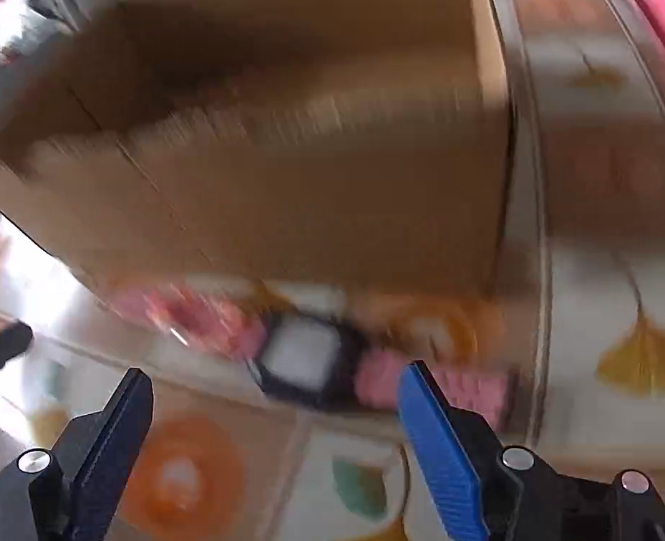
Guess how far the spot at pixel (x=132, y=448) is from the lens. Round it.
Approx. 9 cm
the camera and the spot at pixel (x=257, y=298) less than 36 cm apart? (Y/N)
Y
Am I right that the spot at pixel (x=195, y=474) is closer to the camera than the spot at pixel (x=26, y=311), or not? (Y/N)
Y
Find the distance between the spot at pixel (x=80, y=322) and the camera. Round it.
Approx. 25 cm
